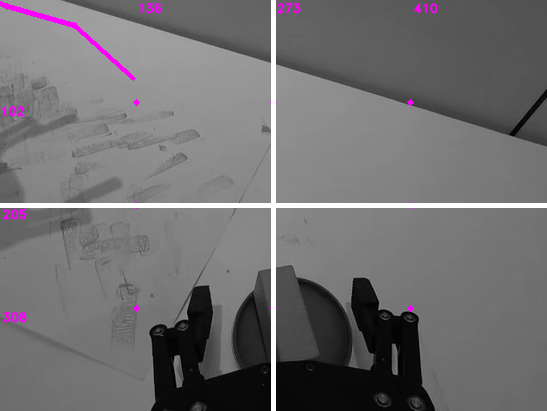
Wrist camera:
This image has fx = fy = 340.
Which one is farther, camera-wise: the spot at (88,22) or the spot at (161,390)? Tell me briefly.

Farther: the spot at (88,22)

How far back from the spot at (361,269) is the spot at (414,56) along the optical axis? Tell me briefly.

80 millimeters behind.

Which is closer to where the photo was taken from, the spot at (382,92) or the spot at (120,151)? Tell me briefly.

Going with the spot at (120,151).

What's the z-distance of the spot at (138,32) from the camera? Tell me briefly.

361 millimeters from the camera.

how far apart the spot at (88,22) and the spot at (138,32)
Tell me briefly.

58 millimeters

